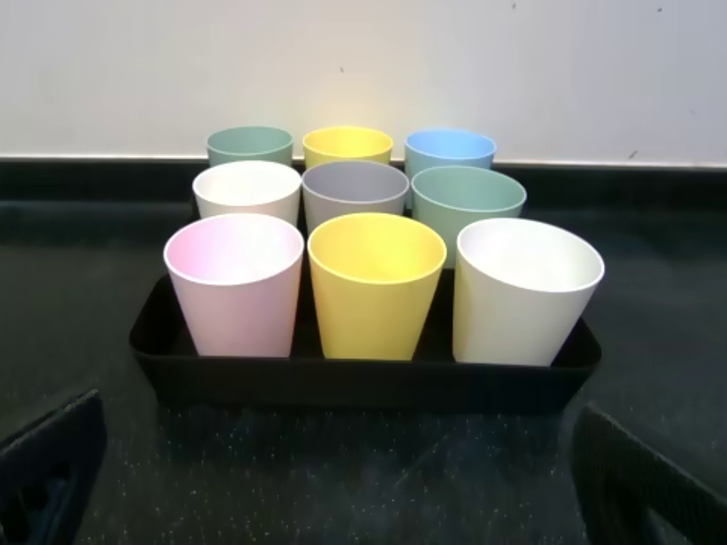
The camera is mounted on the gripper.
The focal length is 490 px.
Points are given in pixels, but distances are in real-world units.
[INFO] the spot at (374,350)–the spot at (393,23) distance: 34.1 cm
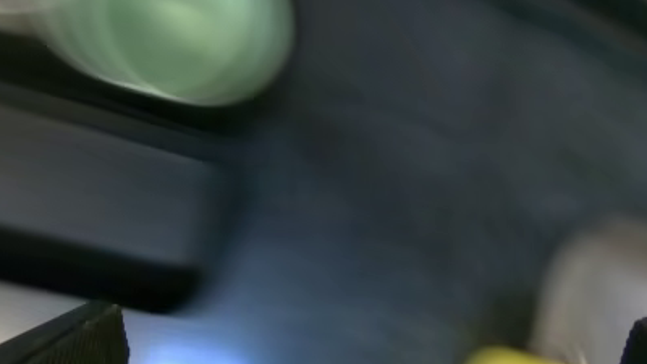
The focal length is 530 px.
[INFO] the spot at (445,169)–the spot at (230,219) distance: 14.8 cm
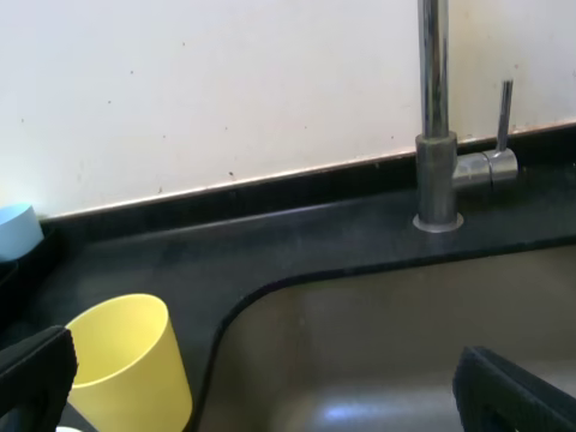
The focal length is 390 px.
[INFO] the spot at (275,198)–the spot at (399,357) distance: 24.1 cm
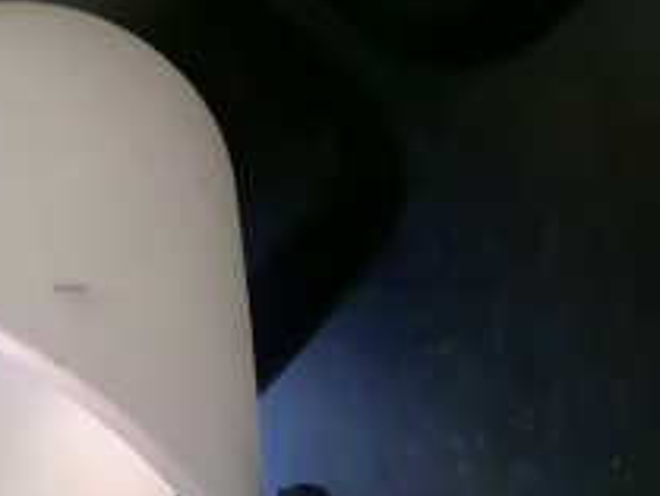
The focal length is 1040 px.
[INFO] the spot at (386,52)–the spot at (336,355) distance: 6.3 cm
